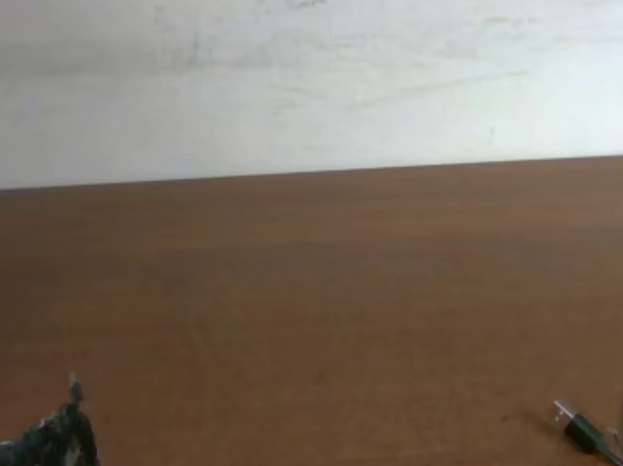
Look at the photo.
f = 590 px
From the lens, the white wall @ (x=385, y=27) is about 0.555 meters away.
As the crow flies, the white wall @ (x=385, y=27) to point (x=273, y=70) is 0.116 meters.
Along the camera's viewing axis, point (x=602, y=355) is 0.337 meters out.
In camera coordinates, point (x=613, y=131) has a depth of 0.582 meters.
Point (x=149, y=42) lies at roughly 0.581 meters from the camera.
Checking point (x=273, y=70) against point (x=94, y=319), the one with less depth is point (x=94, y=319).
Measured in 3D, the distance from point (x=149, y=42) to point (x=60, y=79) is 0.100 meters.
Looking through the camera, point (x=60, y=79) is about 0.606 meters away.
